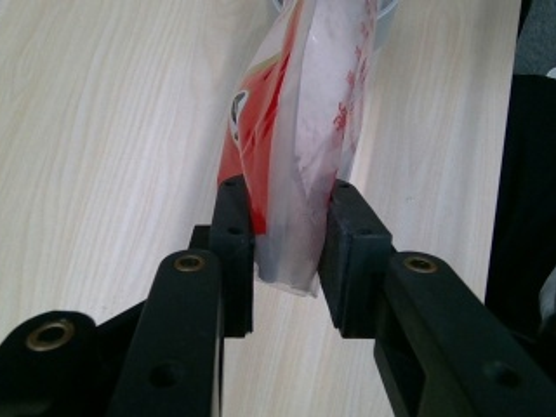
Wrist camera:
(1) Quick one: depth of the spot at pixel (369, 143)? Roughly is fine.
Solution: 31 cm, roughly.
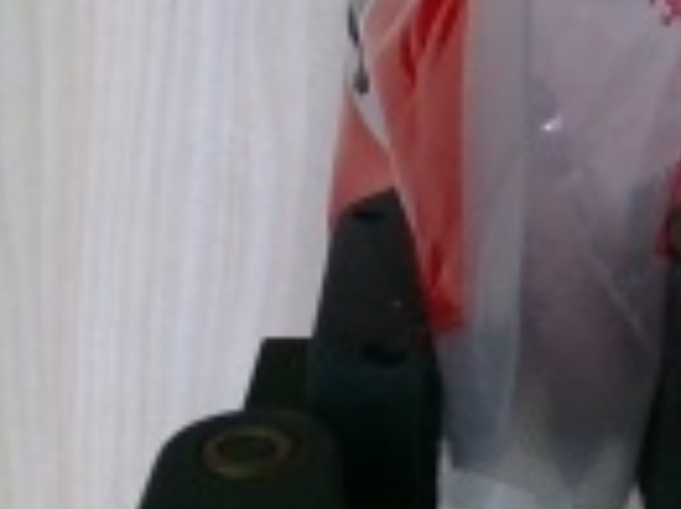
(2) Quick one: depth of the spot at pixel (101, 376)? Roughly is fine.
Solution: 38 cm, roughly.
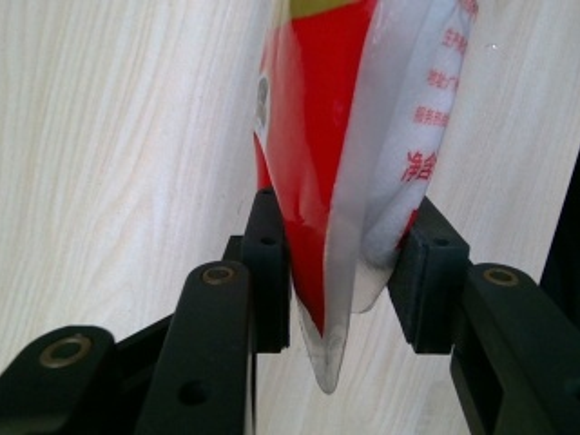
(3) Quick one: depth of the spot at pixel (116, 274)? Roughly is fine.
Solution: 25 cm, roughly.
